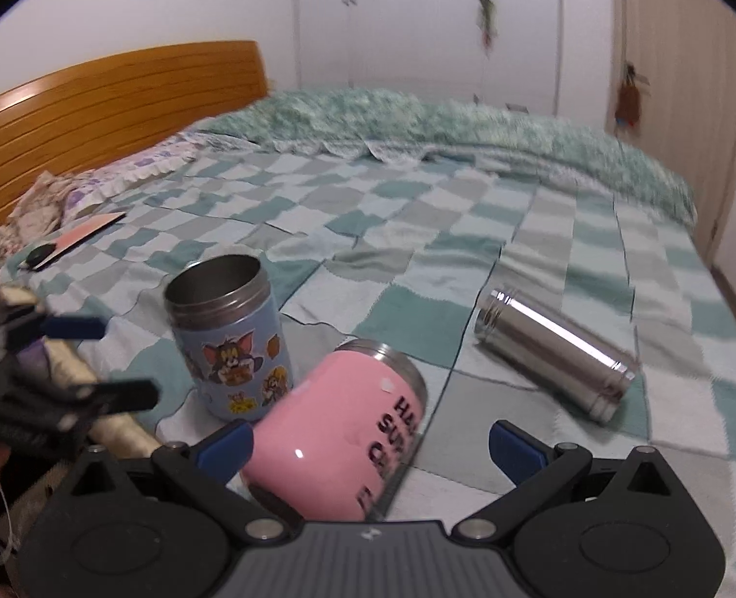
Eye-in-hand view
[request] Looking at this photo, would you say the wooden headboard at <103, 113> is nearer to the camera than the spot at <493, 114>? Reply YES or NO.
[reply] NO
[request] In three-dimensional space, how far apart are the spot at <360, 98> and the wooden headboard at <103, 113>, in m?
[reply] 1.114 meters
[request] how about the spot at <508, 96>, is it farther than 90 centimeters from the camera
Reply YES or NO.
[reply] YES
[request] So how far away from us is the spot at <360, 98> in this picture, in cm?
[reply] 120.6 centimeters
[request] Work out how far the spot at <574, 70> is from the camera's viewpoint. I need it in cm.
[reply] 147.7 centimeters
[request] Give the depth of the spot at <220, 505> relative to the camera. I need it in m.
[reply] 0.059 meters
